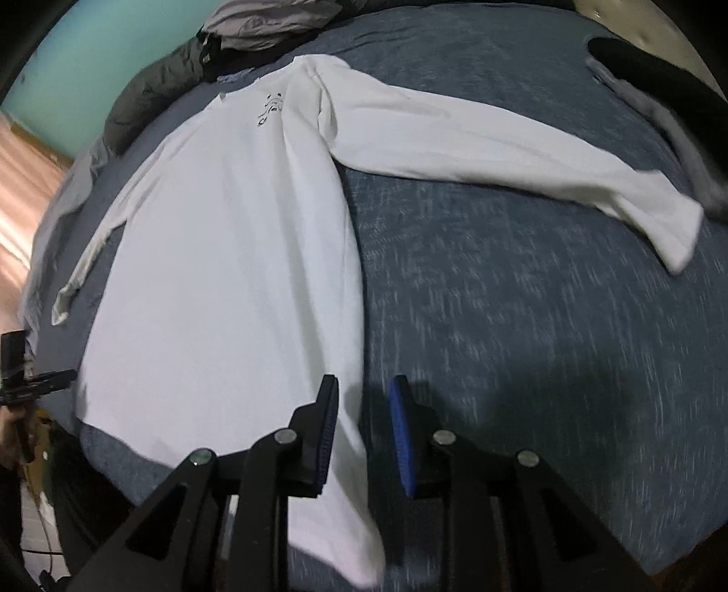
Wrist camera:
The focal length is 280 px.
<question>Find a blue-grey bed and give the pixel.</question>
<answer>(523, 319)</answer>
